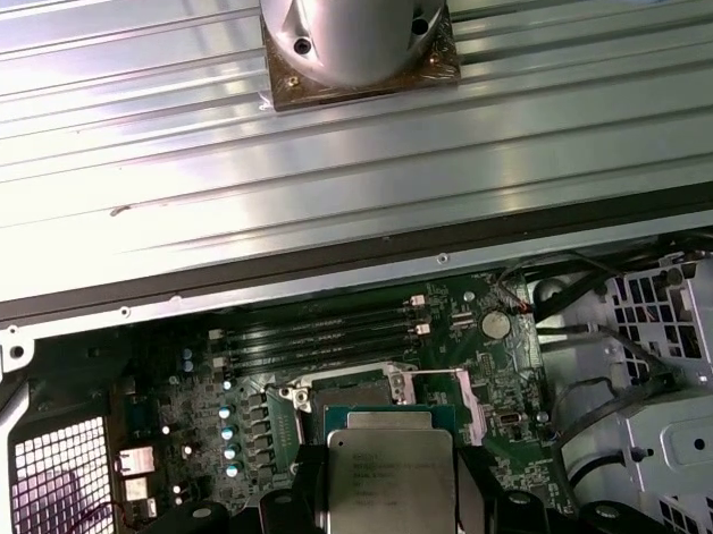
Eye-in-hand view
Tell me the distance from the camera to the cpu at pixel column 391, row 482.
13.9 cm.
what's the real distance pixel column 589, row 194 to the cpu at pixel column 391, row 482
31.5 cm.
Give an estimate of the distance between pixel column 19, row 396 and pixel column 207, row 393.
14.1 cm.
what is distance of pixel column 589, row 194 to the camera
36.5 cm.
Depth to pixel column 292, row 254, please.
19.1 cm.
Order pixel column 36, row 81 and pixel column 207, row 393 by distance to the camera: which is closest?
Pixel column 207, row 393.
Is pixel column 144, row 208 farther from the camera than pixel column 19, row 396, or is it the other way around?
Pixel column 144, row 208.
